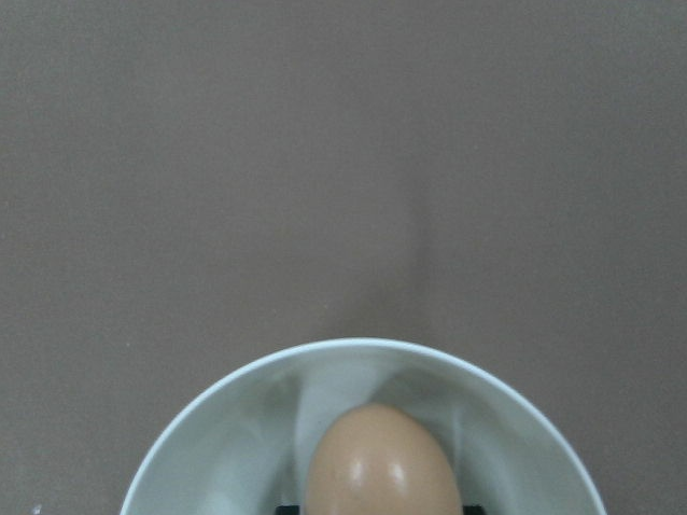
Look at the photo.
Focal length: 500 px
> the depth at the spot at pixel [182, 141] in centimetres?
17.3 cm
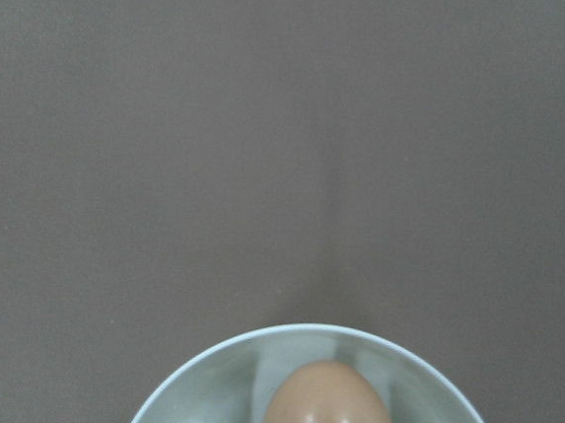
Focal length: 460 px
> the depth at the spot at pixel [68, 376] in centimetres?
18.7 cm
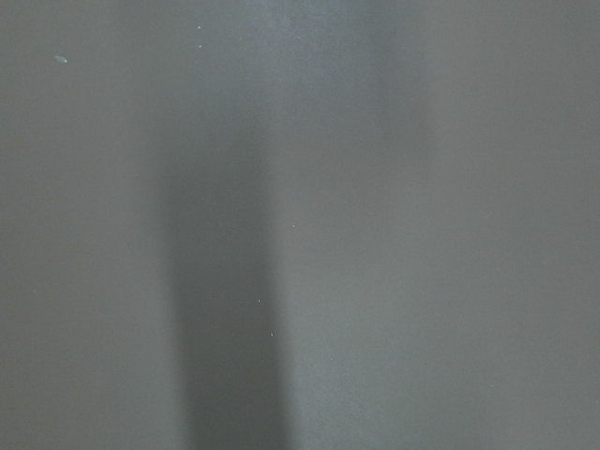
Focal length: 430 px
> the depth at the spot at pixel [437, 211] in centimetres?
38.9 cm
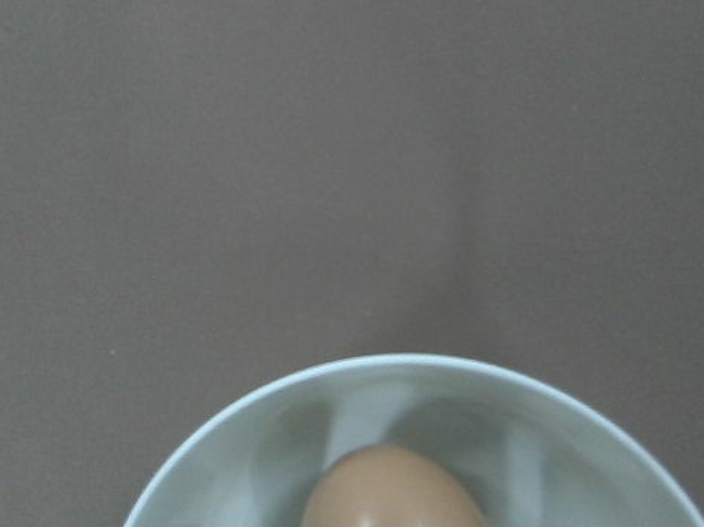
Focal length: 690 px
> the depth at the spot at pixel [92, 116] in centimetres?
18.4 cm
